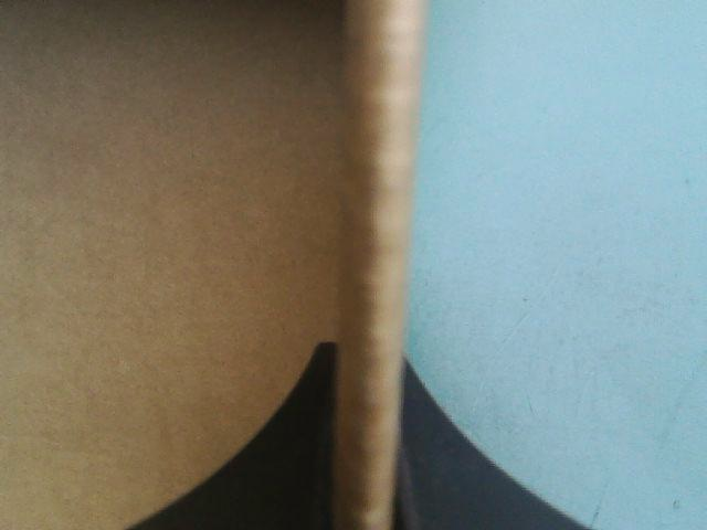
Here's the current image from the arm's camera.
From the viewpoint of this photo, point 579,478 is 0.27 metres away.
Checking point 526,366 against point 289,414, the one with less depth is point 289,414.
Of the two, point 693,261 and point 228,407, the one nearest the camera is point 228,407.
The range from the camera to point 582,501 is 0.26 metres.
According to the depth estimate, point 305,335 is 0.17 metres from the camera.
